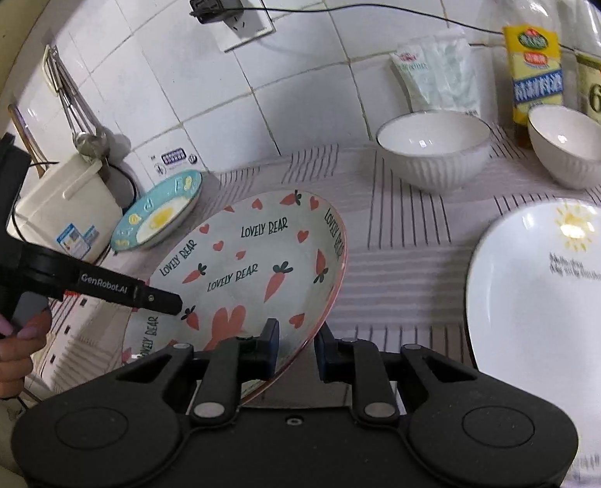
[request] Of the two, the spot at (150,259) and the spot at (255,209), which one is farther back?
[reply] The spot at (150,259)
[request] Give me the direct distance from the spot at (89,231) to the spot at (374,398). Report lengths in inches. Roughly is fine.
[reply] 23 inches
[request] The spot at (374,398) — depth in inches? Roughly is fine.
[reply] 2 inches
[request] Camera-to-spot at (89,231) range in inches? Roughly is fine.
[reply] 17 inches
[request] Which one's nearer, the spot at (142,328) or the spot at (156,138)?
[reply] The spot at (142,328)
